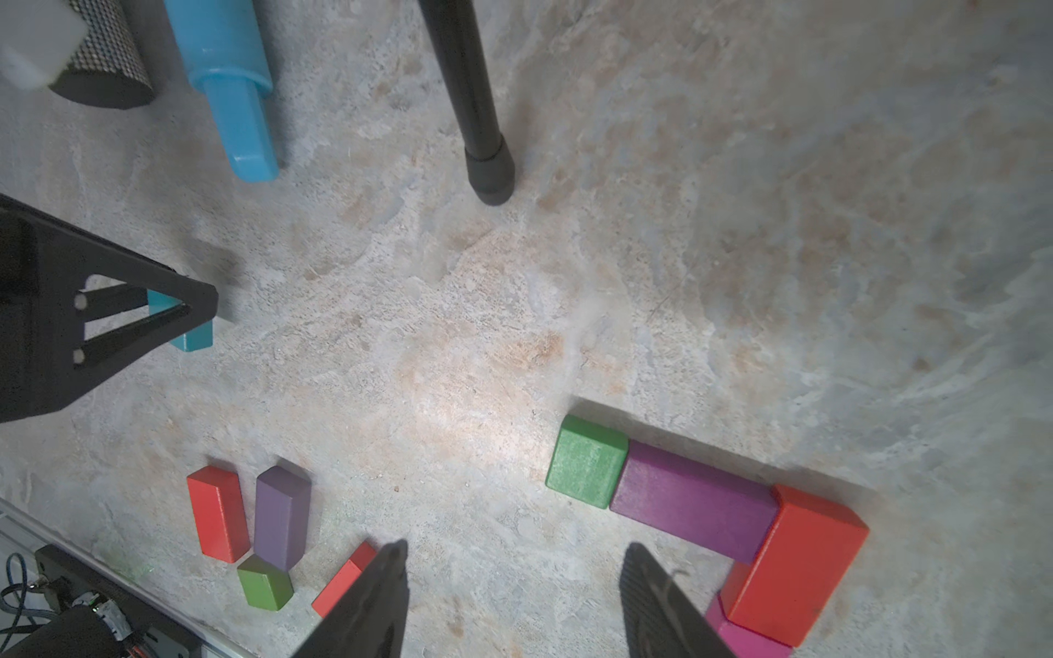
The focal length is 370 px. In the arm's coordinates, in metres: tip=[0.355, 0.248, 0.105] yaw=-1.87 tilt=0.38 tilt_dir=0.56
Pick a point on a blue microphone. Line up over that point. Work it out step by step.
Blue microphone: pixel (228, 74)
Spot straight below the gripper: (564, 425)
Offset right in the image ≈ -0.147 m
Offset up in the image ≈ 0.142 m
Image right, in the arm's axes = (cos(yaw), sin(yaw)) = (cos(-1.87), sin(-1.87)) = (-0.295, -0.956)
Image up, in the arm's axes = (-sin(yaw), cos(yaw)) = (0.956, -0.295)
Move = offset right × image right + offset up × image up = -0.147 × (-0.295, -0.956) + 0.142 × (0.956, -0.295) = (0.179, 0.099) m
New position = tip + move = (0.355, 0.248) + (0.179, 0.099) = (0.534, 0.347) m
Length of the move = √(0.179² + 0.099²) = 0.205 m
Lined up to begin with (within 0.02 m)? 0.205 ≥ 0.02, so no
